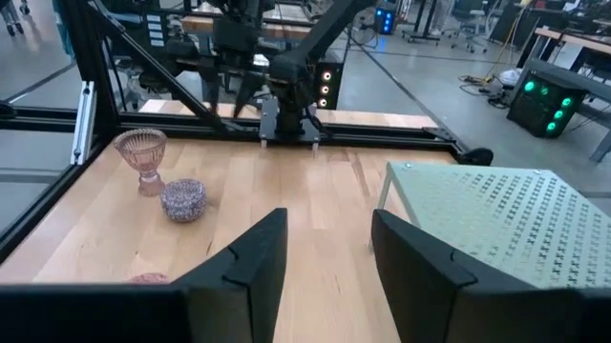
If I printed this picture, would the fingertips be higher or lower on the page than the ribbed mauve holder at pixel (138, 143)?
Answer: Lower
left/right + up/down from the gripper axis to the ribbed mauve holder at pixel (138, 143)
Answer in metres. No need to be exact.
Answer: Left by 0.26 m and down by 0.07 m
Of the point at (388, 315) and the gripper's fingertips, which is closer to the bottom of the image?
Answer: The point at (388, 315)
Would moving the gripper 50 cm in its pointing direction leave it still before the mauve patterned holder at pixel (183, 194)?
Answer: No
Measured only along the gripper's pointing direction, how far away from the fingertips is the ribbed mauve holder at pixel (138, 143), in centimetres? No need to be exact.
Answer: 35 cm
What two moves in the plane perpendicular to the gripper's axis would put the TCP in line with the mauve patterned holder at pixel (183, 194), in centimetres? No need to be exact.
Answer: Left by 18 cm and down by 13 cm
